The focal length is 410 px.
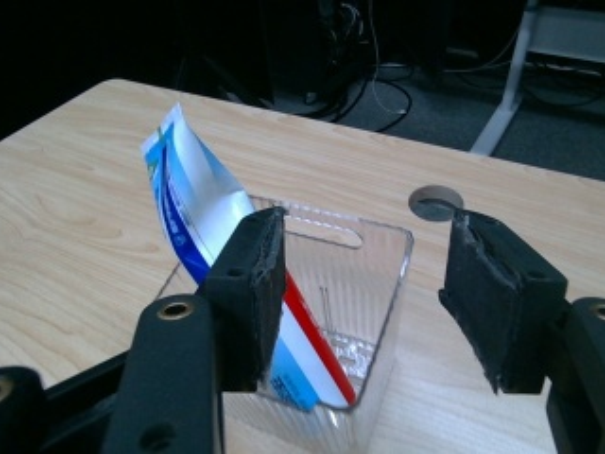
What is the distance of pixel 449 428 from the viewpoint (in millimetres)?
238

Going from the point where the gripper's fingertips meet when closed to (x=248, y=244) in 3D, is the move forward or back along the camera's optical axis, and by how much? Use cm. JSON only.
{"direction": "back", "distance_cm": 2.5}

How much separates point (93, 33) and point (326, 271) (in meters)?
1.168

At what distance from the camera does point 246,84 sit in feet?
5.472

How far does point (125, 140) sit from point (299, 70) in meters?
1.223

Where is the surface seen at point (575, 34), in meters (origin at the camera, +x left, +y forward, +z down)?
(-0.848, 1.204, -0.597)

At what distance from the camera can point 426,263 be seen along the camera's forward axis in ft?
1.059

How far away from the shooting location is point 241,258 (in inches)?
3.17

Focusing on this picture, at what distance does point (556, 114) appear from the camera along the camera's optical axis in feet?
4.734

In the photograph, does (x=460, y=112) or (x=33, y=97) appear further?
(x=460, y=112)

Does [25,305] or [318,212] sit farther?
[25,305]

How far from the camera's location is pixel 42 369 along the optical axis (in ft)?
1.030

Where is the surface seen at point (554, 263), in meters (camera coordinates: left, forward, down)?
(-0.196, 0.303, 0.029)

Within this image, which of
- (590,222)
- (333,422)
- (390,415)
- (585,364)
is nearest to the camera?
(585,364)

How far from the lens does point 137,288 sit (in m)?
0.352

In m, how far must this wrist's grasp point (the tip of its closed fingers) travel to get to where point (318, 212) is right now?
0.108

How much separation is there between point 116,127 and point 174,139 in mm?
401

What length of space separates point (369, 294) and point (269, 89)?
1.624 metres

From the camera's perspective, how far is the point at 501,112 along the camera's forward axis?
144.1cm

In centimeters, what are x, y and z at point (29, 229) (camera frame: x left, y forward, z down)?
(26.9, 42.6, 0.3)

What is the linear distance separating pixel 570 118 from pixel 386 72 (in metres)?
0.778

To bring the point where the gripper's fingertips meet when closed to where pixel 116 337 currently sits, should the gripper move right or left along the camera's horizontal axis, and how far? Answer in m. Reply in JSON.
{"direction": "left", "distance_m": 0.158}

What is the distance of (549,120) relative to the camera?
1.426m

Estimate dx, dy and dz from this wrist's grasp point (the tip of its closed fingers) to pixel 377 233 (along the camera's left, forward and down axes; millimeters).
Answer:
(-20, 93, -3)

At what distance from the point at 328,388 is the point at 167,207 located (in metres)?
0.114

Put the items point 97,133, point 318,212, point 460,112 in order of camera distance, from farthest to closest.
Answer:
point 460,112
point 97,133
point 318,212
